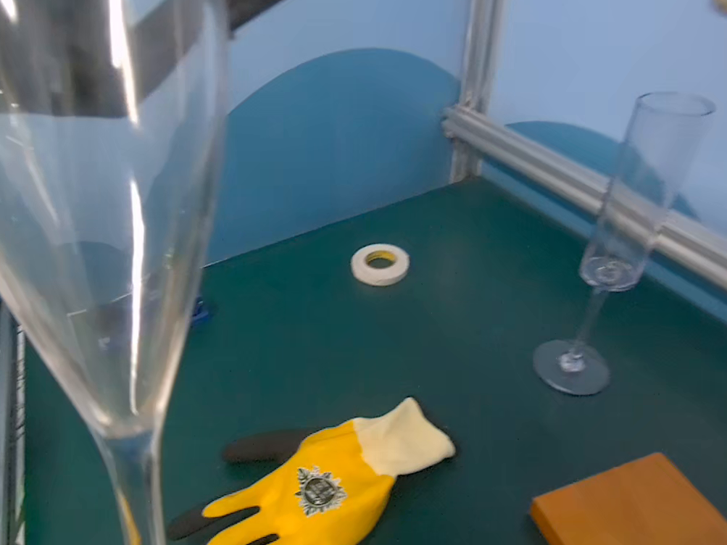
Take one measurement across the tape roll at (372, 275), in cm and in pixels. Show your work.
Actual size ≈ 7.7 cm
Edge pixels: (351, 264), (409, 264)
Apparent size = 409 − 351 = 58 px
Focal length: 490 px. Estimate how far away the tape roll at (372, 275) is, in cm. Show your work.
Depth = focal length × actual size ÷ apparent size = 490 × 7.7 ÷ 58 = 65.1 cm
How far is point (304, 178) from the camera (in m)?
0.716
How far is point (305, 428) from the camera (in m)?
0.476
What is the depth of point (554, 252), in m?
0.664
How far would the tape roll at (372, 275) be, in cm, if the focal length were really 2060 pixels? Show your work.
Depth = focal length × actual size ÷ apparent size = 2060 × 7.7 ÷ 58 = 273.5 cm
